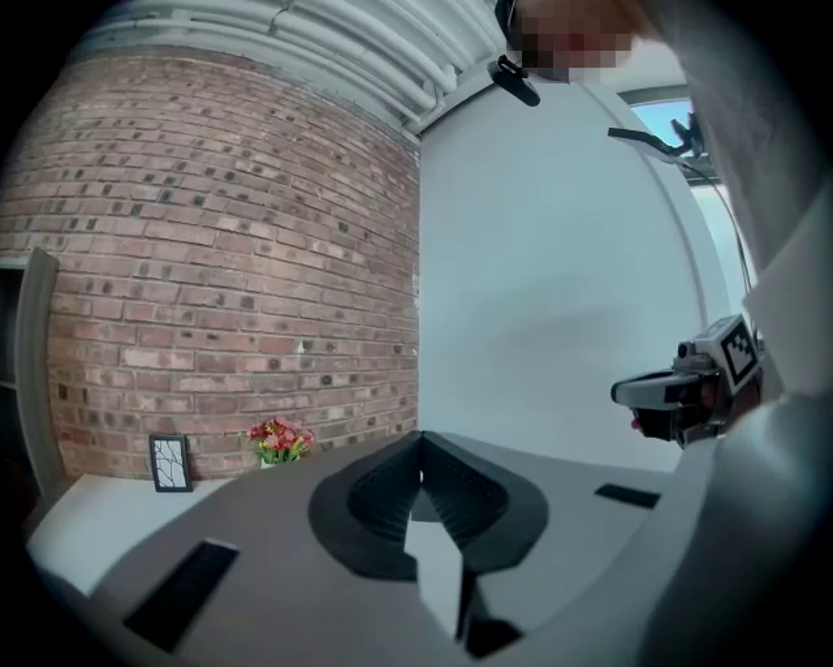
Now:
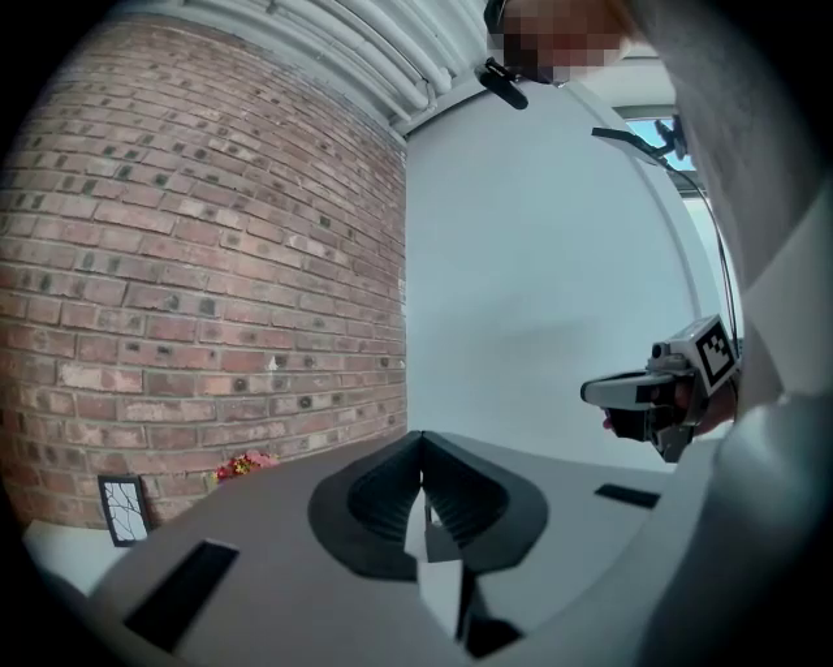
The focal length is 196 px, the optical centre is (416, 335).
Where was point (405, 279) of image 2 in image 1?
[418, 274]
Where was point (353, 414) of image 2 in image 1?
[367, 393]
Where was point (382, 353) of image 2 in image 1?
[395, 341]
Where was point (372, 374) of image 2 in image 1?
[386, 359]
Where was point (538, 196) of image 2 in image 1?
[541, 190]
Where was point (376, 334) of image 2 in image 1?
[390, 324]
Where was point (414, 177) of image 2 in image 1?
[427, 176]
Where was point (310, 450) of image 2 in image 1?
[329, 420]
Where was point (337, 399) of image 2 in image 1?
[354, 379]
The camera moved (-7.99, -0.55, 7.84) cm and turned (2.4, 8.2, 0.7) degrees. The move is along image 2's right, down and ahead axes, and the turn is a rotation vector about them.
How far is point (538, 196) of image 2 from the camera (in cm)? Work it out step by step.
Match in image 1: (541, 190)
Lens distortion: too large to triangulate
Depth by eye ≈ 58.3 cm
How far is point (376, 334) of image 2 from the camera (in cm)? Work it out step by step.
Match in image 1: (390, 324)
Lens distortion: small
Corrected for the turn = (390, 324) rotated by (-2.4, -8.2, -0.7) degrees = (361, 333)
Shift in x = 361 - 376 = -15 px
Pixels from centre = 361 - 416 = -55 px
Depth = (focal length · move right - pixels from centre · move ahead) / shift = (196 · (-7.99) - (-55) · 7.84) / (-15) = (-1566.04 - (-431.2)) / (-15) = -1134.84 / (-15) = 75.7 cm
